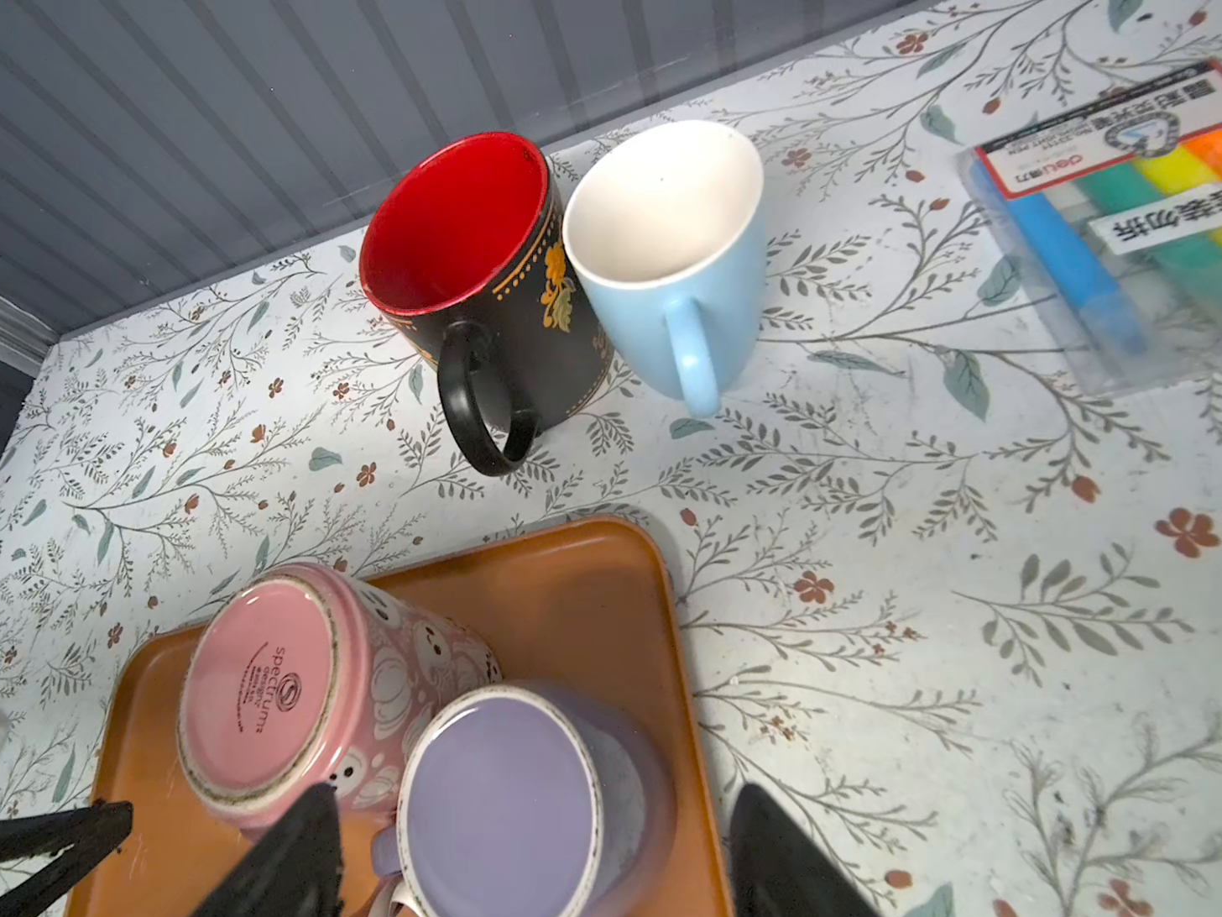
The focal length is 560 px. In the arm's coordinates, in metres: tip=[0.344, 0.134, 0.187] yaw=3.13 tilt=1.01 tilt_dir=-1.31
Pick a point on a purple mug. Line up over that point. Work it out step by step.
Purple mug: at (527, 841)
Where the gripper would land: (690, 811)
Error right in the image ≈ -0.038 m
Error up in the image ≈ -0.007 m
Image right, in the arm's axes = (cos(yaw), sin(yaw)) = (cos(3.13), sin(3.13)) = (-1.000, 0.012)
Image up, in the arm's axes = (-sin(yaw), cos(yaw)) = (-0.012, -1.000)
Move = error right × image right + error up × image up = -0.038 × (-1.000, 0.012) + (-0.007) × (-0.012, -1.000) = (0.038, 0.007) m
Target = tip + move = (0.344, 0.134) + (0.038, 0.007) = (0.382, 0.141) m
Distance to move = √(0.038² + 0.007²) = 0.039 m
Already lined up (within 0.02 m)? 0.039 ≥ 0.02, so no
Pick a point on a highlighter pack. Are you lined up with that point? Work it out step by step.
Highlighter pack: at (1177, 228)
Where the gripper would land: (690, 811)
Error right in the image ≈ 0.224 m
Error up in the image ≈ 0.194 m
Image right, in the arm's axes = (cos(yaw), sin(yaw)) = (cos(3.13), sin(3.13)) = (-1.000, 0.012)
Image up, in the arm's axes = (-sin(yaw), cos(yaw)) = (-0.012, -1.000)
Move = error right × image right + error up × image up = 0.224 × (-1.000, 0.012) + 0.194 × (-0.012, -1.000) = (-0.226, -0.191) m
Target = tip + move = (0.344, 0.134) + (-0.226, -0.191) = (0.118, -0.057) m
Distance to move = √((-0.226)² + (-0.191)²) = 0.296 m
Lined up (within 0.02 m)? 0.296 ≥ 0.02, so no
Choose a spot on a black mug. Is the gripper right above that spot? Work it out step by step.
Black mug: at (522, 320)
Where the gripper would land: (690, 811)
Error right in the image ≈ -0.039 m
Error up in the image ≈ 0.191 m
Image right, in the arm's axes = (cos(yaw), sin(yaw)) = (cos(3.13), sin(3.13)) = (-1.000, 0.012)
Image up, in the arm's axes = (-sin(yaw), cos(yaw)) = (-0.012, -1.000)
Move = error right × image right + error up × image up = -0.039 × (-1.000, 0.012) + 0.191 × (-0.012, -1.000) = (0.037, -0.191) m
Target = tip + move = (0.344, 0.134) + (0.037, -0.191) = (0.381, -0.057) m
Distance to move = √(0.037² + (-0.191)²) = 0.195 m
Lined up (within 0.02 m)? 0.195 ≥ 0.02, so no
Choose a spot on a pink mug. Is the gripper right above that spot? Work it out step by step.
Pink mug: at (326, 669)
Where the gripper would land: (690, 811)
Error right in the image ≈ -0.098 m
Error up in the image ≈ 0.040 m
Image right, in the arm's axes = (cos(yaw), sin(yaw)) = (cos(3.13), sin(3.13)) = (-1.000, 0.012)
Image up, in the arm's axes = (-sin(yaw), cos(yaw)) = (-0.012, -1.000)
Move = error right × image right + error up × image up = -0.098 × (-1.000, 0.012) + 0.040 × (-0.012, -1.000) = (0.098, -0.041) m
Target = tip + move = (0.344, 0.134) + (0.098, -0.041) = (0.442, 0.093) m
Distance to move = √(0.098² + (-0.041)²) = 0.106 m
Lined up (within 0.02 m)? 0.106 ≥ 0.02, so no
